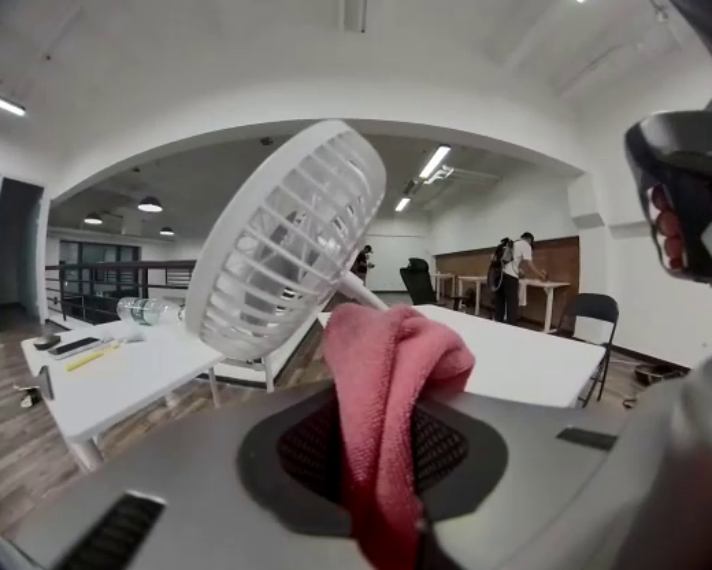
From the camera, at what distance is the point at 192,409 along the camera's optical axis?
1057 mm

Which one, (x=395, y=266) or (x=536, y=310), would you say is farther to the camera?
(x=395, y=266)

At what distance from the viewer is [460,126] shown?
1322 millimetres

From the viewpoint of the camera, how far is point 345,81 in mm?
1293

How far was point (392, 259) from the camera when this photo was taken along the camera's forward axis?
548.0 cm

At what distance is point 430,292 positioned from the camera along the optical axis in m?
2.11

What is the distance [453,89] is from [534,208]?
7.770ft

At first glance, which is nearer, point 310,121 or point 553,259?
point 310,121

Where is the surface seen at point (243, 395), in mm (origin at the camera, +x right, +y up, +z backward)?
(-813, -802, -1299)

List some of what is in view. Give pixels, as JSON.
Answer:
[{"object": "cloth", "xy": [386, 398]}]

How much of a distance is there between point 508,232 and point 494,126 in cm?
247.3

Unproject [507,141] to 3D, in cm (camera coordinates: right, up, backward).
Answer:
(135.0, 126.8, -132.6)

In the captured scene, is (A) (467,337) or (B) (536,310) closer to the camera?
(A) (467,337)

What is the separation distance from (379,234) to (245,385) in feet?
15.84

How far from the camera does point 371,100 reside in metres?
1.31

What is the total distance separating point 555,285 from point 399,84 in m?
2.97

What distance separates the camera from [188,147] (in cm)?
143.7

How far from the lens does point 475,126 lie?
1.32m
